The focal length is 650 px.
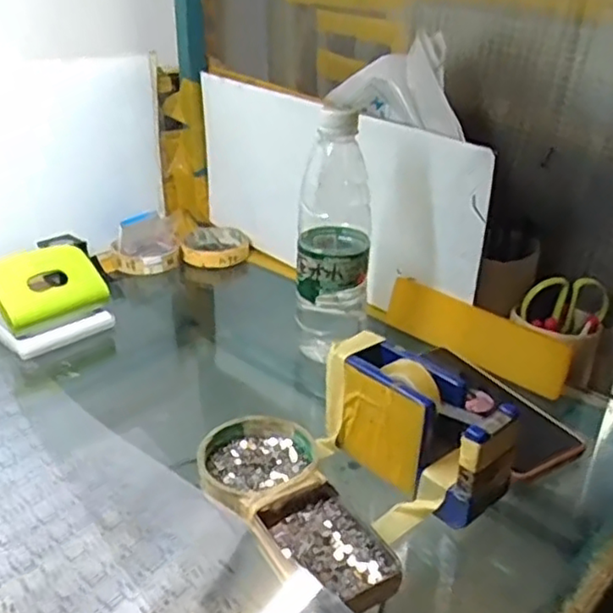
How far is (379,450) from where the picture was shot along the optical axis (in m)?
0.462

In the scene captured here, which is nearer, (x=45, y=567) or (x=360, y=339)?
(x=45, y=567)

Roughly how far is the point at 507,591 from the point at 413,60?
528 mm

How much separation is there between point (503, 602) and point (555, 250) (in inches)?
13.89

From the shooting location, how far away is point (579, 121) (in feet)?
2.047

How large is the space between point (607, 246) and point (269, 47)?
1.967 feet

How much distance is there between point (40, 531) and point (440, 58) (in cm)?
54.6

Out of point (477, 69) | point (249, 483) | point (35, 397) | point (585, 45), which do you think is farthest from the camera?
point (477, 69)

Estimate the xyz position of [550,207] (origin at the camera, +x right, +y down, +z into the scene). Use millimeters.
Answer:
(253, -102, 675)

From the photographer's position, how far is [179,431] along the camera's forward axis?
1.037 metres

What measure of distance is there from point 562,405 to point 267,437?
273 millimetres

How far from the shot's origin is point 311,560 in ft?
1.307

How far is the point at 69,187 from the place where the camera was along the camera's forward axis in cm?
79.6

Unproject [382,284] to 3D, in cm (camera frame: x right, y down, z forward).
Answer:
(8.2, -2.3, 70.3)

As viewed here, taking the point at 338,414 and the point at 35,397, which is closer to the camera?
the point at 338,414

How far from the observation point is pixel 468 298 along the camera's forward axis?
2.054 feet

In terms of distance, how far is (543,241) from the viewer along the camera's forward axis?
0.693 m

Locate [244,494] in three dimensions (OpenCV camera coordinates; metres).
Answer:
(-0.041, 0.124, 0.430)

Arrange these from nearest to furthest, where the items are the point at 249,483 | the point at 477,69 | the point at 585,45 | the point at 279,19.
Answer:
the point at 249,483 → the point at 585,45 → the point at 477,69 → the point at 279,19

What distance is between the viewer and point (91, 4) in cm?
86.2

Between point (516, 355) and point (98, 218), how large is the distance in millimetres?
526

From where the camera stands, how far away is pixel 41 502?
1.417 feet

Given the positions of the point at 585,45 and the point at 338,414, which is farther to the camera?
the point at 585,45
